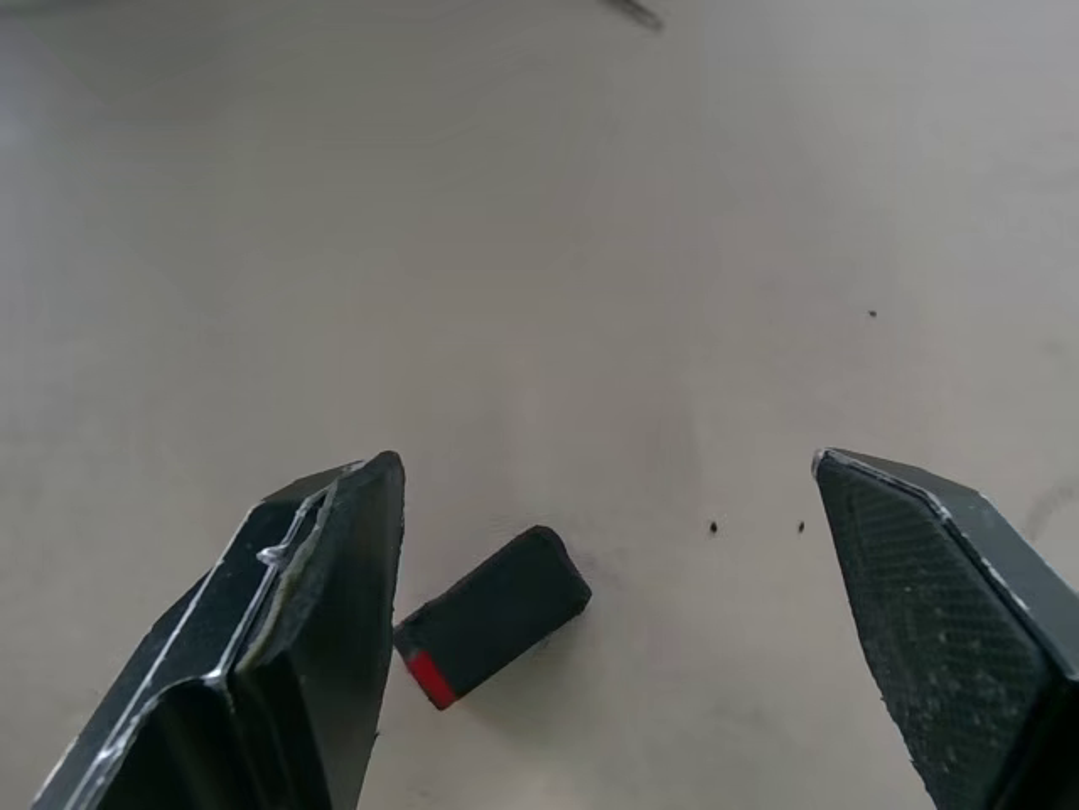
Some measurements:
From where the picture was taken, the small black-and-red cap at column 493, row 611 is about 0.113 m away.
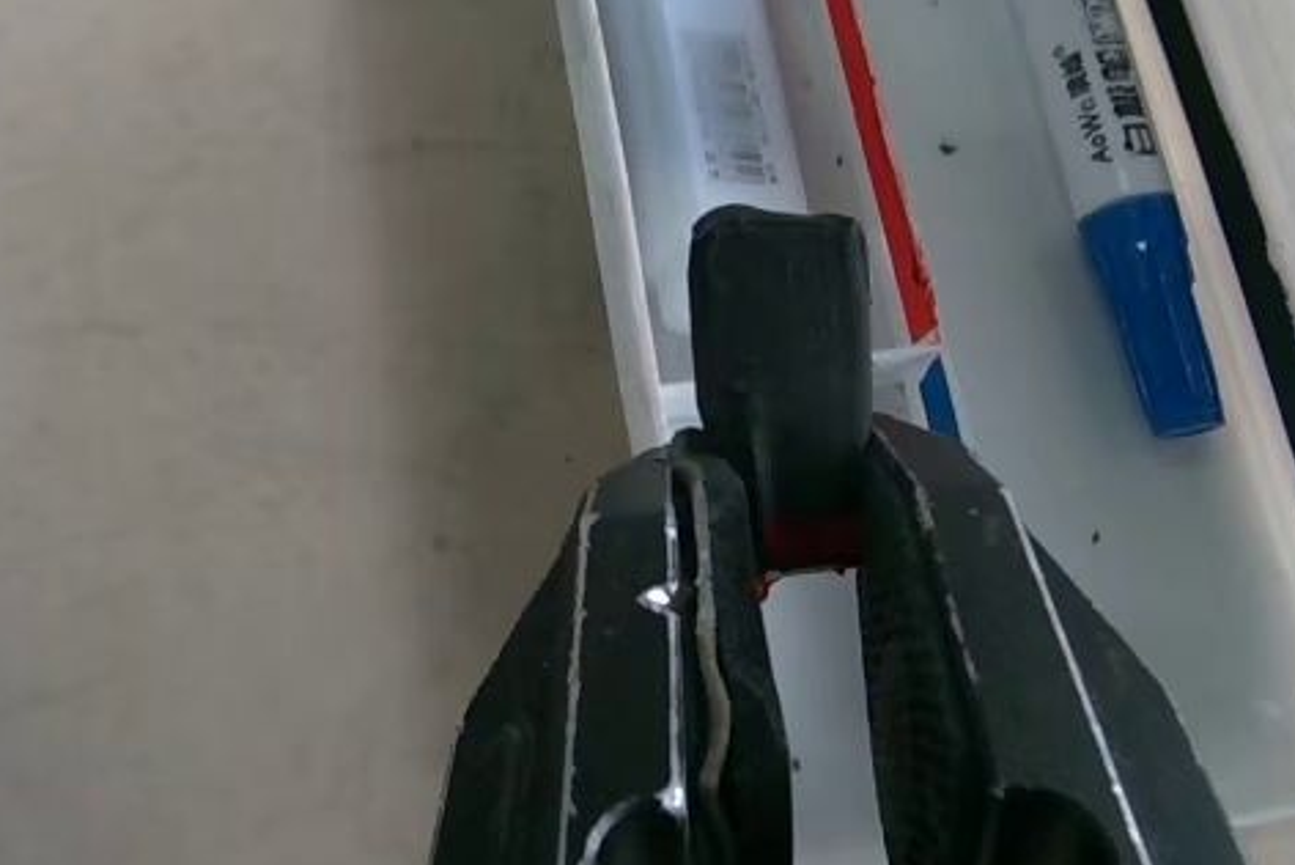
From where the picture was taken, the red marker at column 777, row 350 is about 0.092 m away.
